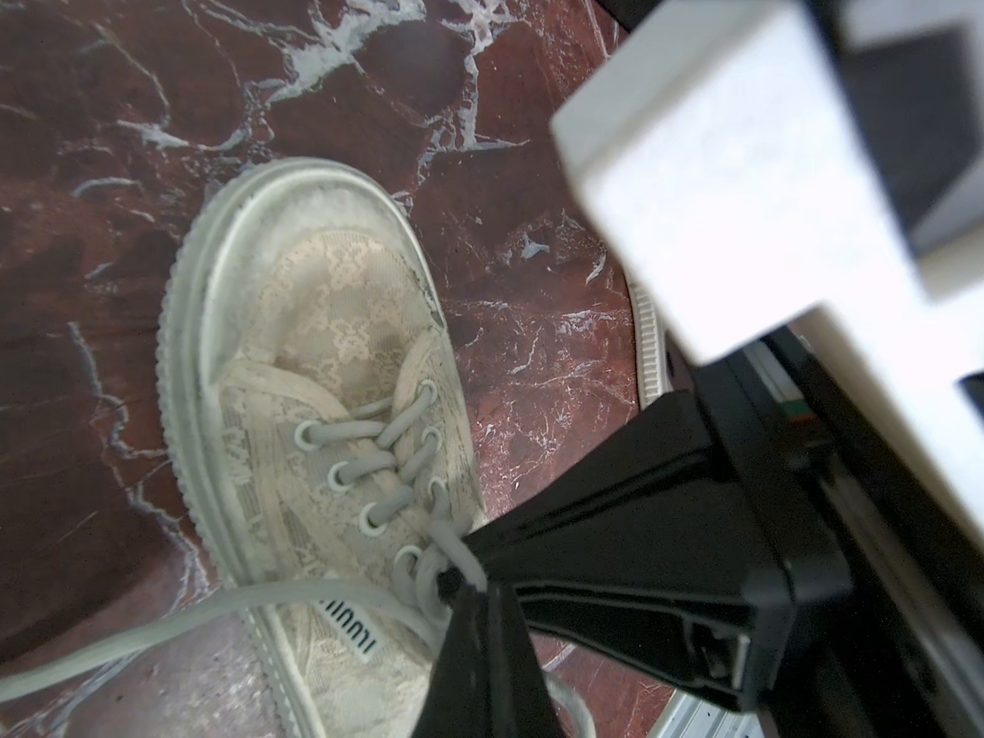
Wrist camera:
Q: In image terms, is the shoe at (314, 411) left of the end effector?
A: yep
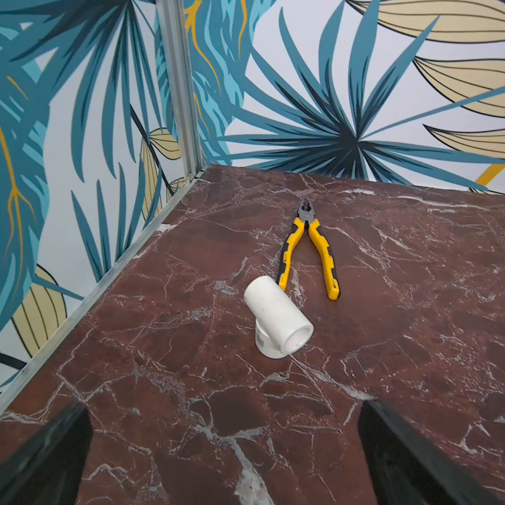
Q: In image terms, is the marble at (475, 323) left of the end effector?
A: nope
